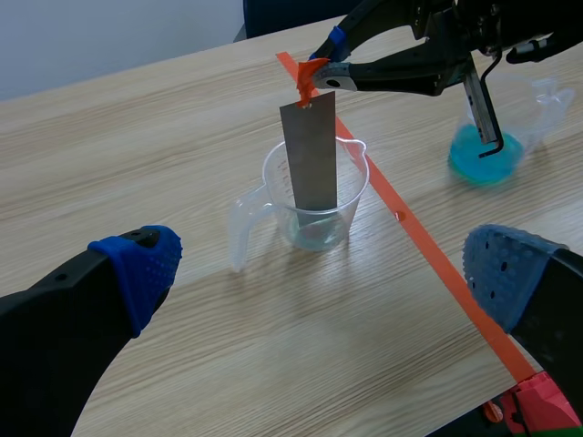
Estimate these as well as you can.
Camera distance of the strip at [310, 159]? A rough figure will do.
29 centimetres.
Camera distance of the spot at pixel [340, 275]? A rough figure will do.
36 centimetres.
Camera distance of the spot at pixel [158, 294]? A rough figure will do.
10 centimetres.
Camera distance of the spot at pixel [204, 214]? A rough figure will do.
40 centimetres.
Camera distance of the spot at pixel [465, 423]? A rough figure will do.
28 centimetres.
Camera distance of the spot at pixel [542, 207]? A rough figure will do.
39 centimetres.
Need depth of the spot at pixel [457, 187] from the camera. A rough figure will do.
41 centimetres.
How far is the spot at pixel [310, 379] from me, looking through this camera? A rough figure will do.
30 centimetres.
